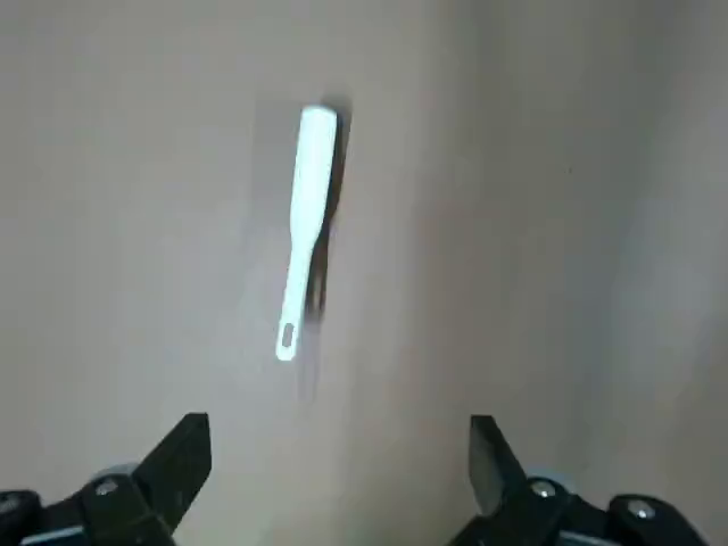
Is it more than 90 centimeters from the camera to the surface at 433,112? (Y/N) N.
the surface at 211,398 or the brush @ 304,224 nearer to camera The brush @ 304,224.
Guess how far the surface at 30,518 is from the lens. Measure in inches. 3.7 inches.
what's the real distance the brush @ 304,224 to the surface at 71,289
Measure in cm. 31.8 centimeters.
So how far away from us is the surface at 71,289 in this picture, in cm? 54.8 centimeters.
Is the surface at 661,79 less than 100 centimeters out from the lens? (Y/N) Y.
